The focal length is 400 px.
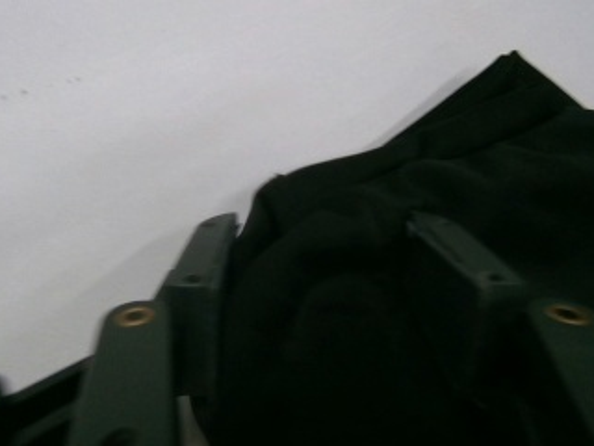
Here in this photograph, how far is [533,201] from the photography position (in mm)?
132

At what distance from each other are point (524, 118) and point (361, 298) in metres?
0.118

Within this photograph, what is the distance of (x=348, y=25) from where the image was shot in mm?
184

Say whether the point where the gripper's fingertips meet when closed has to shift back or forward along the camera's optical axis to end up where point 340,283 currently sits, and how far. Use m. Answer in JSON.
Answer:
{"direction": "back", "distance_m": 0.018}

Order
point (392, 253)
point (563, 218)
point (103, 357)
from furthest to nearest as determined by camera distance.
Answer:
1. point (563, 218)
2. point (392, 253)
3. point (103, 357)

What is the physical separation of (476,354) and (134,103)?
135 mm

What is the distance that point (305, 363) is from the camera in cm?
8.6

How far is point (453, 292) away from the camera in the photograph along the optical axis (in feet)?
0.259

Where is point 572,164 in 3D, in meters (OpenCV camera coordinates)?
(0.092, -0.020, 0.138)

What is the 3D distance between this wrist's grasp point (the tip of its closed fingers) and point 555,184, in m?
0.085

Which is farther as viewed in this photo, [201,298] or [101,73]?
[101,73]

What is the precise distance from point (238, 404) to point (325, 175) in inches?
2.95

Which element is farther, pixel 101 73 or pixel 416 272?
pixel 101 73

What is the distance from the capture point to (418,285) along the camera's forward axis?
9.2 centimetres

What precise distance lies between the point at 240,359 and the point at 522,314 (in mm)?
55

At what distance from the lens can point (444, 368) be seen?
0.269ft

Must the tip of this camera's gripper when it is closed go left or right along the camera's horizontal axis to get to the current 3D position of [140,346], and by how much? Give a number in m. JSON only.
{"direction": "left", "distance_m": 0.029}

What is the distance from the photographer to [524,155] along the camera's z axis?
0.145m

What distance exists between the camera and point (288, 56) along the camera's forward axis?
0.558ft

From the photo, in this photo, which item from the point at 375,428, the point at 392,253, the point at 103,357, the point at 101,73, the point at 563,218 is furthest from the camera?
the point at 101,73

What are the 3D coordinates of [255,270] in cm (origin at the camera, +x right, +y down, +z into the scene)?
(-1.0, 1.1, 9.6)

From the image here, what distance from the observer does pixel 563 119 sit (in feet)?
0.535

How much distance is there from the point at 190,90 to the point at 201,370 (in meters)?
0.114

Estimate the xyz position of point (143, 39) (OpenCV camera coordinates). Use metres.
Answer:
(-0.063, -0.075, 0.163)

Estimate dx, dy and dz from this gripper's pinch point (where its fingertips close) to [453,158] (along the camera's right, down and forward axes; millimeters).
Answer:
(51, -30, 32)

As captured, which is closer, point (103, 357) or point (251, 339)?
point (103, 357)
